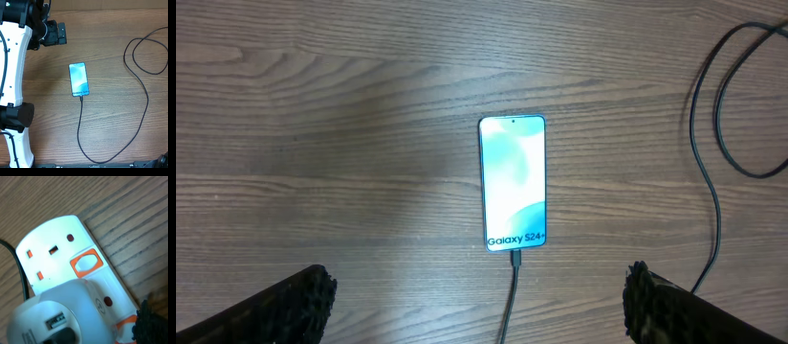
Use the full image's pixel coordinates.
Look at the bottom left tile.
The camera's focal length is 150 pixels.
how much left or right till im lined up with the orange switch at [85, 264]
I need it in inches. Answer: The left-right offset of the orange switch at [85, 264] with respect to the end effector is 0.6in right.
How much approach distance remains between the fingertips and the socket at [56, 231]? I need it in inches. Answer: The remaining forward travel before the fingers are even with the socket at [56, 231] is 2.1in.
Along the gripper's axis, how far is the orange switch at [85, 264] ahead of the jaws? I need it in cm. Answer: To be level with the orange switch at [85, 264], the gripper must still advance 3.1cm.
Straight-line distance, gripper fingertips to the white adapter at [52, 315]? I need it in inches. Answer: The gap from the gripper tips to the white adapter at [52, 315] is around 0.5in.
